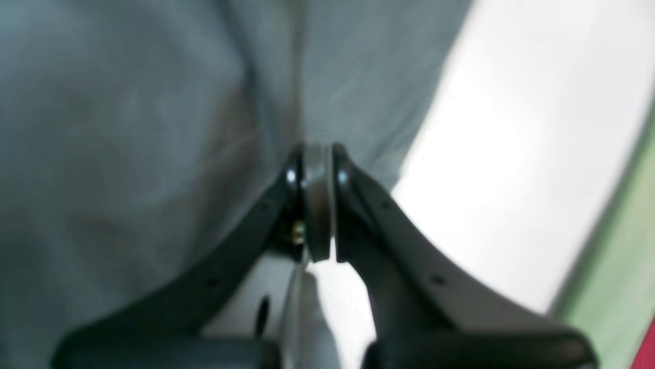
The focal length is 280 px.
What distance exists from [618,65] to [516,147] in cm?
9.9

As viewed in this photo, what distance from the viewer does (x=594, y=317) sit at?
0.215 metres

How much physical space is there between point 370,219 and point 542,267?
0.190 meters

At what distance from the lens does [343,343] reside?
159 mm

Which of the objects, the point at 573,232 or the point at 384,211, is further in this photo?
the point at 573,232

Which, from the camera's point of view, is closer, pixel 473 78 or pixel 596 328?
pixel 473 78

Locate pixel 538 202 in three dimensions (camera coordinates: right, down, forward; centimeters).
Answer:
(14.2, 1.2, 18.8)

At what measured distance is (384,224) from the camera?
0.075m

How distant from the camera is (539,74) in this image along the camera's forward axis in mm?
171

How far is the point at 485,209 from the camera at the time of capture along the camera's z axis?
177 millimetres

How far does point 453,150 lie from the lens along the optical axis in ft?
0.539

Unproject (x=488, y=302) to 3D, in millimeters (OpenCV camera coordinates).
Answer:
(30, 22, 53)

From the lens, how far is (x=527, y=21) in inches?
6.40

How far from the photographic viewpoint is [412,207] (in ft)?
0.533

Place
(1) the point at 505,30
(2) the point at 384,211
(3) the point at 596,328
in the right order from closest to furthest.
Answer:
(2) the point at 384,211 → (1) the point at 505,30 → (3) the point at 596,328

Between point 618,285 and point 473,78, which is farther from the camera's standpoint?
point 618,285

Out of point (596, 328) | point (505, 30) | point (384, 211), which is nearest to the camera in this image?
point (384, 211)

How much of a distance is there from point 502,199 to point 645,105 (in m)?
0.141

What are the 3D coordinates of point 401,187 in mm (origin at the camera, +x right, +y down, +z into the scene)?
(42, 1, 159)

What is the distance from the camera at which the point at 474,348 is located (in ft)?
0.123

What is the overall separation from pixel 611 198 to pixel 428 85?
0.582 feet

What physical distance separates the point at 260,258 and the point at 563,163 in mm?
216

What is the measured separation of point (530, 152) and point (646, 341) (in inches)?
8.96
